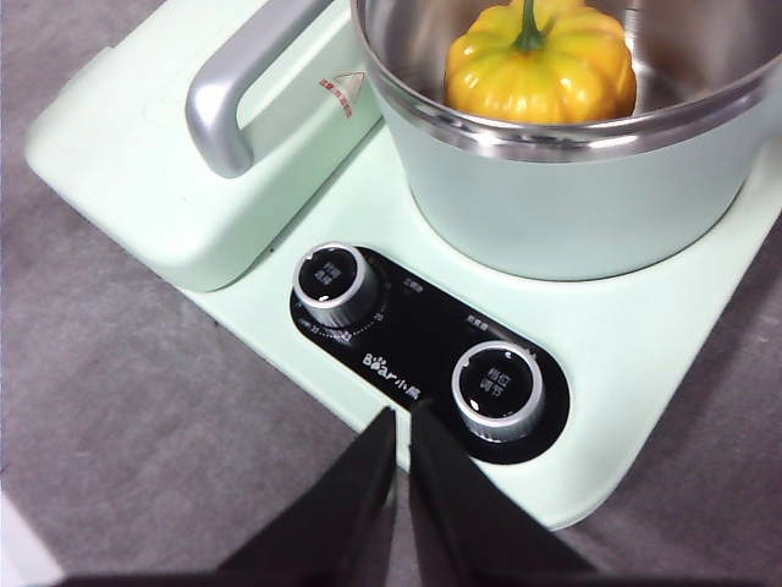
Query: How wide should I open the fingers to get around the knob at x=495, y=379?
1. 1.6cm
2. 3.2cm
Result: 2
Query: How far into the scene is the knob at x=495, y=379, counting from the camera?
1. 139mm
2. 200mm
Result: 2
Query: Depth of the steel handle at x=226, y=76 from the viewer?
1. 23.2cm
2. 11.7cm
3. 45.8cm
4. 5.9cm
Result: 1
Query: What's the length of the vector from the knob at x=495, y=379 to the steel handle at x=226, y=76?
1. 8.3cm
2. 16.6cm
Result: 2
